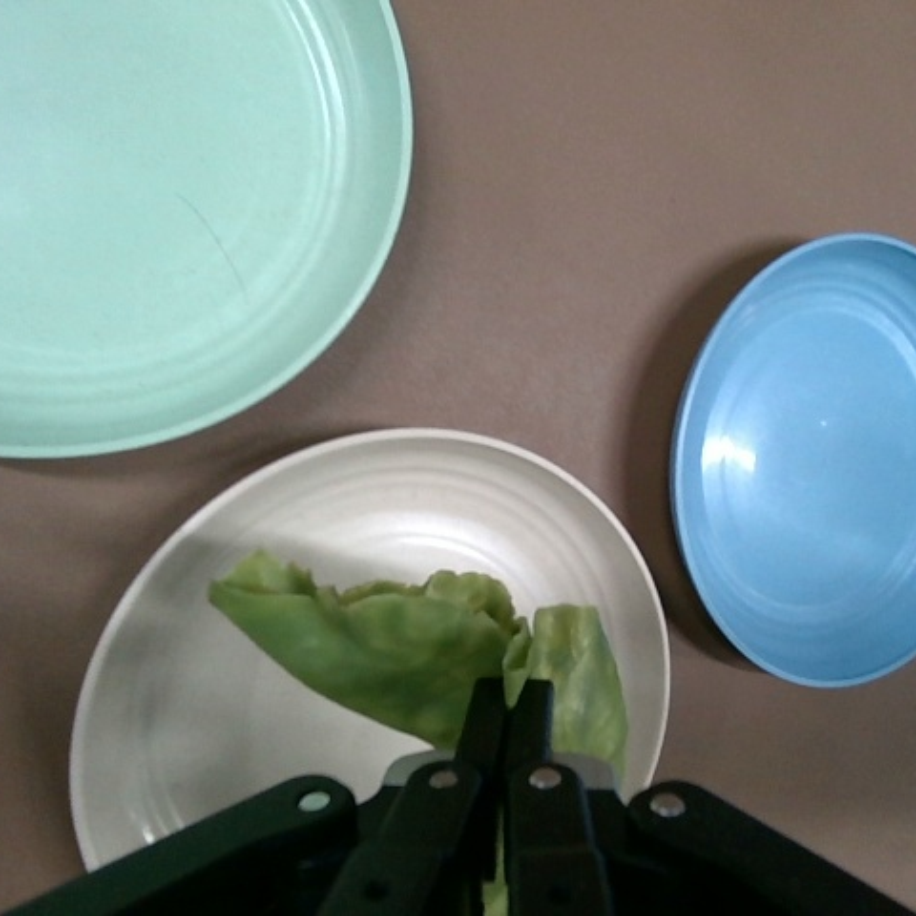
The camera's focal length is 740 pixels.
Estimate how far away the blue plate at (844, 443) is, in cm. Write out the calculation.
Real size: about 19.2 cm
Edges: (841, 235), (841, 686)
Size in the image = 686 - 235 = 451 px
Distance from the camera = focal length * real size / size in the image = 740 * 19.2 / 451 = 31.5 cm
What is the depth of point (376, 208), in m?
0.22
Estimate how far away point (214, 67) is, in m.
0.21
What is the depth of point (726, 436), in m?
0.31
